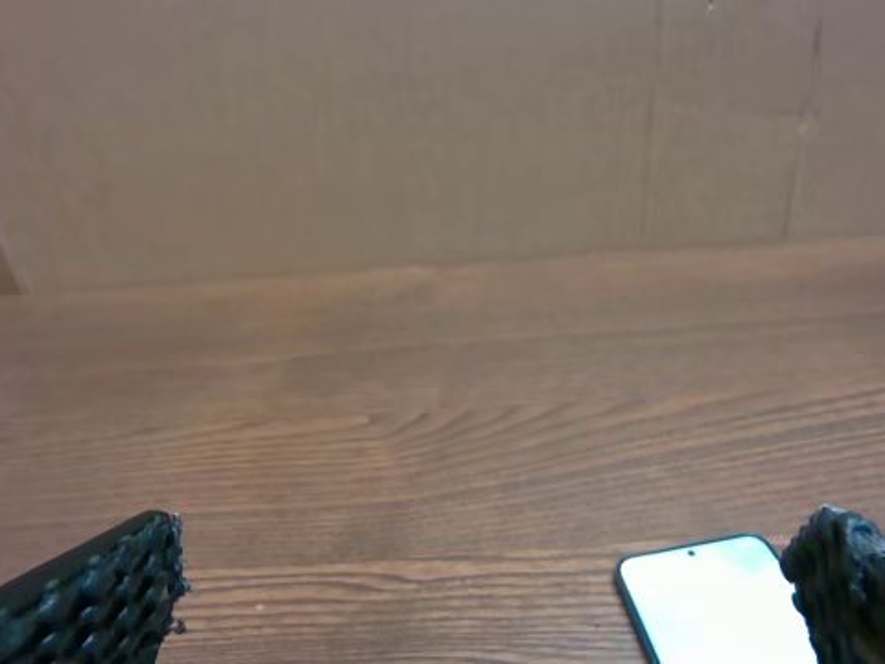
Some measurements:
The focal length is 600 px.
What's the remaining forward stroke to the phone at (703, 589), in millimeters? Around 119 millimeters
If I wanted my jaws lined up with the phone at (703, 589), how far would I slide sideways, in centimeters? 10.5 centimeters right
